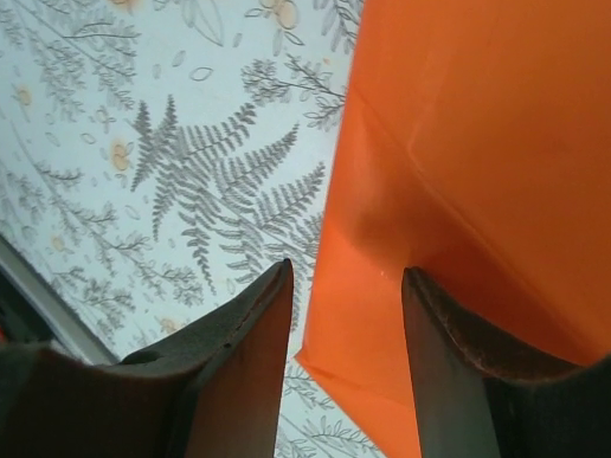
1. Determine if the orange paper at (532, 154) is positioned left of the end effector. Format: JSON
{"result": false}
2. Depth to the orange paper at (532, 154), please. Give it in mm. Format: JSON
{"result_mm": 136}
